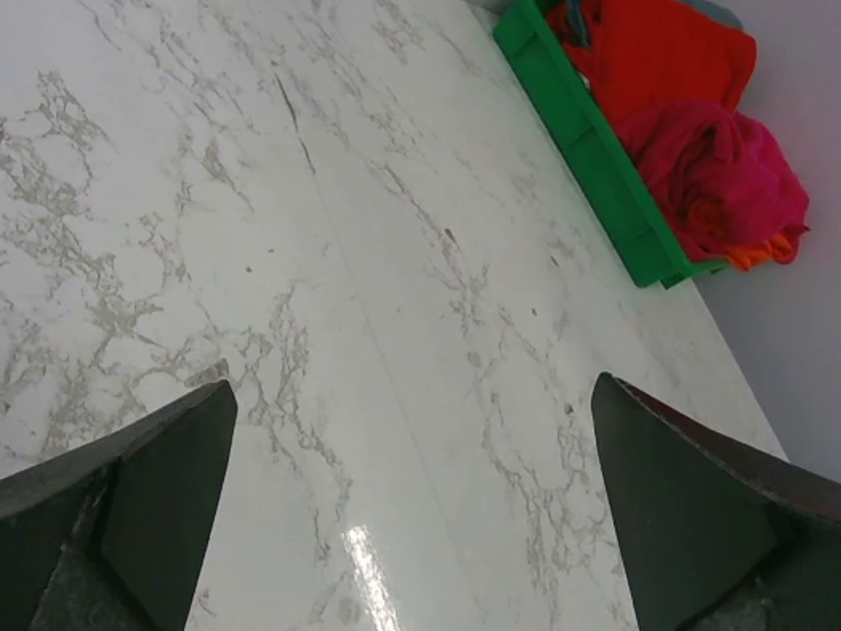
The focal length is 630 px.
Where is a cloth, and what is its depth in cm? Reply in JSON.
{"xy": [659, 52], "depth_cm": 66.1}
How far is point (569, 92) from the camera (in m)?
0.654
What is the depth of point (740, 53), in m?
0.701
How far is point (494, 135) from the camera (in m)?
0.609
